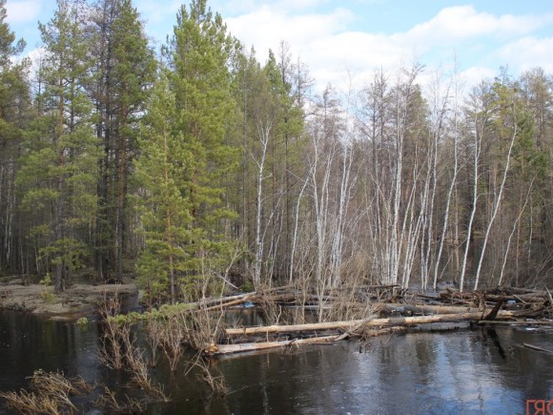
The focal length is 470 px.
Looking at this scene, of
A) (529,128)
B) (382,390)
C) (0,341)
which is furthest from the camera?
(529,128)

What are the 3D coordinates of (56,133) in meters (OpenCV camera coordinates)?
(-10.48, -3.55, 21.94)

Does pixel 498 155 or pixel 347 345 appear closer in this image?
pixel 347 345

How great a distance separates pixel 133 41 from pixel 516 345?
21818mm

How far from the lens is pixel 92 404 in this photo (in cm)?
911

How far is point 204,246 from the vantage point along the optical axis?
56.7 feet

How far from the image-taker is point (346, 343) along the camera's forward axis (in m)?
13.9

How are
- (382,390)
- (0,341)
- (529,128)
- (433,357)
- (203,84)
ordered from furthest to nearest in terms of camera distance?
(529,128) → (203,84) → (0,341) → (433,357) → (382,390)

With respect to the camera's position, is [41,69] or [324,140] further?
[324,140]

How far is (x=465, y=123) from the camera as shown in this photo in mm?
31592

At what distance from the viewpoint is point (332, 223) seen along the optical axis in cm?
2057

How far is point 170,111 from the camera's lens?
17.7m

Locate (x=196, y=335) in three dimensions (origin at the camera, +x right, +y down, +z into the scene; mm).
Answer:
(-2116, 3390, 12347)

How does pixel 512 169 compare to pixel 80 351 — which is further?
pixel 512 169

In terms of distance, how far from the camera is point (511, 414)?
8513mm

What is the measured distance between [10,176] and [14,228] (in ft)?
14.5

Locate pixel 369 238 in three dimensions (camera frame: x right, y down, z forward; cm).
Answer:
(500, 169, 2526)

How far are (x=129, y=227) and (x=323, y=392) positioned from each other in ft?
96.8

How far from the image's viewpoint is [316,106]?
2796 centimetres

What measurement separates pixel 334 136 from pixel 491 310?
10.9 metres

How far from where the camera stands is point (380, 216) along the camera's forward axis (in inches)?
1061

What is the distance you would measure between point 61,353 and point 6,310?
9.54 metres

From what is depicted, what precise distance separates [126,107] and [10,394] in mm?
18461
